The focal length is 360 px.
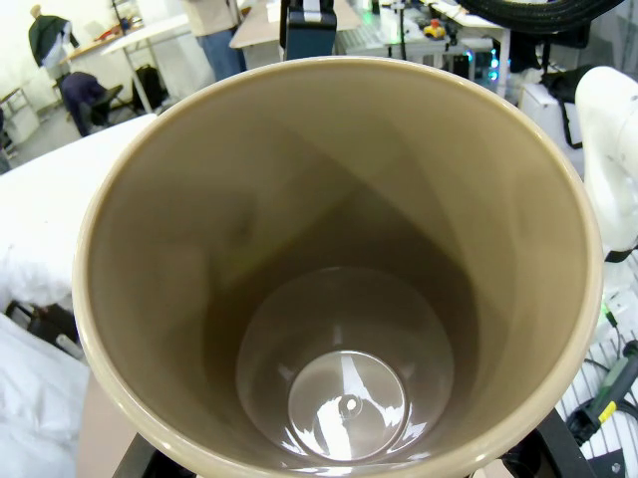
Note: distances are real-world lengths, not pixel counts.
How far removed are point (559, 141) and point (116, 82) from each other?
4.060 meters

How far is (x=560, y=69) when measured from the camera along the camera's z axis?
1.864m

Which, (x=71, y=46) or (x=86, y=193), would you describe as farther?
(x=71, y=46)

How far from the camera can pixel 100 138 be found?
39.12 inches

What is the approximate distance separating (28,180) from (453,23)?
2002 millimetres

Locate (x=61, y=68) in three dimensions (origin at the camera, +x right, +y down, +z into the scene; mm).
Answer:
(-3332, -2282, 3447)

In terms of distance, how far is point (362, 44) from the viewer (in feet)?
5.219

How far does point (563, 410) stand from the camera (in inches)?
16.89

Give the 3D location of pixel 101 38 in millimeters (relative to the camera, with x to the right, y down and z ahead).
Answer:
(-2432, -2305, 3070)

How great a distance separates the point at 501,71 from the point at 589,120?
172.9 centimetres

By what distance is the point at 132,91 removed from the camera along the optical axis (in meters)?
3.208

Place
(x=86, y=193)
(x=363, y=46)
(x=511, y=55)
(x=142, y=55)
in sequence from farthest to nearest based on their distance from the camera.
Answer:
(x=142, y=55) > (x=511, y=55) > (x=363, y=46) > (x=86, y=193)

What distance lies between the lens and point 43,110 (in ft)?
13.706

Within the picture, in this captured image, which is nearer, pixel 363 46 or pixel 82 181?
pixel 82 181

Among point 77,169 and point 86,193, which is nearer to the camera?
point 86,193

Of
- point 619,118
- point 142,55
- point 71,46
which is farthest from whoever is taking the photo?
point 71,46

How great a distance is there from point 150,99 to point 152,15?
87.4 cm

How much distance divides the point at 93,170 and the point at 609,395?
4.067ft

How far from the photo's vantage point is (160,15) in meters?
2.753

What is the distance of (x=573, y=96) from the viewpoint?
1446 mm

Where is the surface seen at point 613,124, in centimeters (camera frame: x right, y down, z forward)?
(37.3, -15.1, 33.1)

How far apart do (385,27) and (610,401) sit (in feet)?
6.319

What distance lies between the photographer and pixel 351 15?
1590 mm
